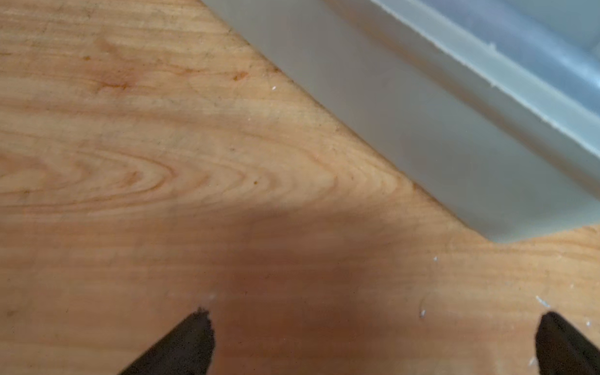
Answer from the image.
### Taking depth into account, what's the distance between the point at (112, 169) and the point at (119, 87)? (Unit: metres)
0.052 metres

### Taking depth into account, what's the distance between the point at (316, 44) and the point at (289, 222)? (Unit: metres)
0.083 metres

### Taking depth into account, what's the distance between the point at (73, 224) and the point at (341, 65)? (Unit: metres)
0.149 metres

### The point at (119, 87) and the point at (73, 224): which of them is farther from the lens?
The point at (119, 87)

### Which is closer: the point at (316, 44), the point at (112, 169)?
The point at (316, 44)

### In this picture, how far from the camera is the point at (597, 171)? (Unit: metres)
0.062 metres

